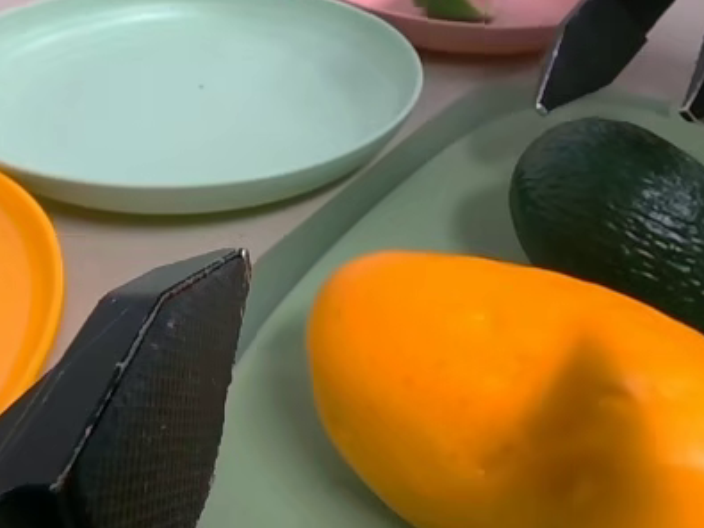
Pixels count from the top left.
Tell me: the surface at x=371, y=304 or the surface at x=608, y=512, which is nearer the camera?
=> surface at x=608, y=512
Which is nearer in depth, the surface at x=596, y=182 or the surface at x=373, y=272?
=> surface at x=373, y=272
Camera-to-surface at x=328, y=43 range (m)? Number only.
=> 0.351
The surface at x=558, y=184 and the surface at x=36, y=204: which one is nearer to the camera?
=> surface at x=558, y=184
Give an estimate of the distance between the surface at x=36, y=204 and the surface at x=328, y=43. Measure in m. Number only.
=> 0.175
In three-dimensional space, how far apart are the surface at x=596, y=182 and the surface at x=558, y=184 (m)? Number only.
=> 0.011
